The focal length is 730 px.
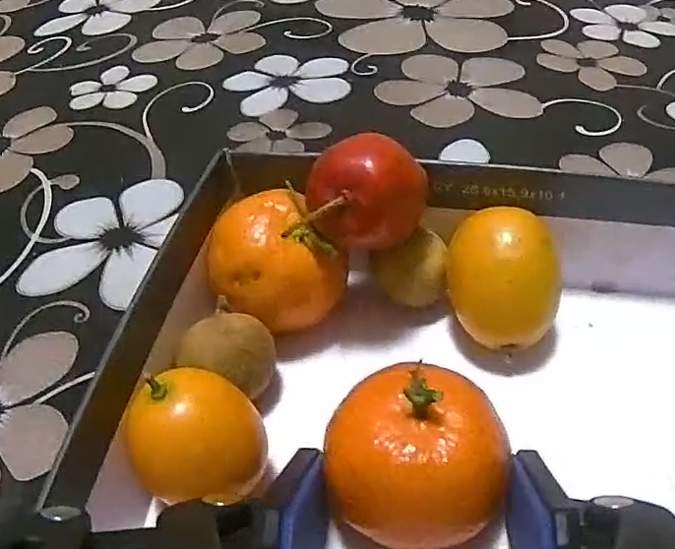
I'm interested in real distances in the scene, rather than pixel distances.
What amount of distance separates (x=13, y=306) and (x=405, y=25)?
24.5 cm

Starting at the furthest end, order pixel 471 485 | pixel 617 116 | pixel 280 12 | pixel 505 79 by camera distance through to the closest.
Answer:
pixel 280 12, pixel 505 79, pixel 617 116, pixel 471 485

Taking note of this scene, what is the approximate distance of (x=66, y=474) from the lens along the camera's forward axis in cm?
13.9

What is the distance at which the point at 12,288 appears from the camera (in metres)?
0.24

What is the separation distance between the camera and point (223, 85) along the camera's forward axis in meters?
0.33

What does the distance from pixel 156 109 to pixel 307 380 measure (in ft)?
0.57

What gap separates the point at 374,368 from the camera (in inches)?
7.97

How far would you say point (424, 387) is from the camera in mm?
142

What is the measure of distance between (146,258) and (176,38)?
175 mm

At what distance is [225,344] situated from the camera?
0.600ft

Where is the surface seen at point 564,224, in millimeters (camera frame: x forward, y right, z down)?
(205, 65, -15)

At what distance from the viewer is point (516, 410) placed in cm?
18.8

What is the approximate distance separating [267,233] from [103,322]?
69 millimetres

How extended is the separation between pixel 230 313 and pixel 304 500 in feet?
0.25

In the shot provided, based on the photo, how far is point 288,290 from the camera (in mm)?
194

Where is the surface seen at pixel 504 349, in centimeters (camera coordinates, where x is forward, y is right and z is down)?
(19.3, 4.5, 2.0)

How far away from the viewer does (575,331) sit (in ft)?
0.68

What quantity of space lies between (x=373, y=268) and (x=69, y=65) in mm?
244

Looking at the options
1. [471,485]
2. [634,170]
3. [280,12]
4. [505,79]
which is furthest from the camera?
[280,12]

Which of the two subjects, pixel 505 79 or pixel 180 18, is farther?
pixel 180 18

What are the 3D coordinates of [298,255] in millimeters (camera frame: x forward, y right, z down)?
(193, -10, -5)

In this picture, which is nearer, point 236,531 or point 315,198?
point 236,531

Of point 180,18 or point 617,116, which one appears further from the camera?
point 180,18
